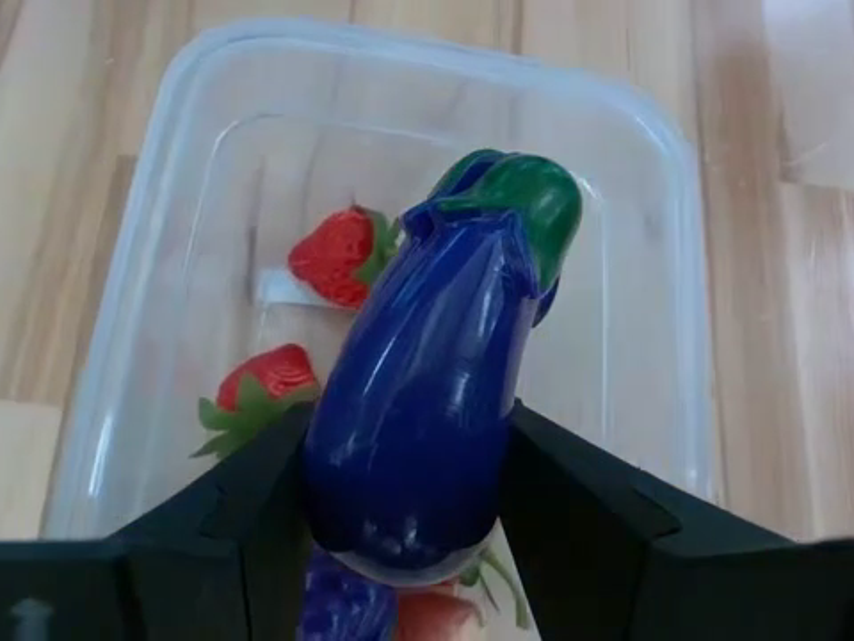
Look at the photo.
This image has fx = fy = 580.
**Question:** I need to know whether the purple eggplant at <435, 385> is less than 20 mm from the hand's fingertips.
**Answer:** nope

